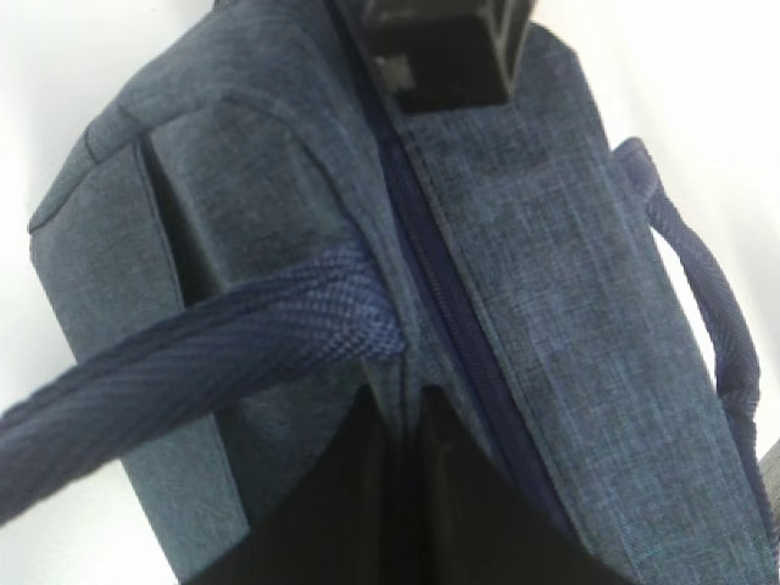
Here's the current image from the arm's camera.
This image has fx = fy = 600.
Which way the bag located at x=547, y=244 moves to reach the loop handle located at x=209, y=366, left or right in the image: left.
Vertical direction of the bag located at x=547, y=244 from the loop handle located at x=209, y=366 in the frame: up
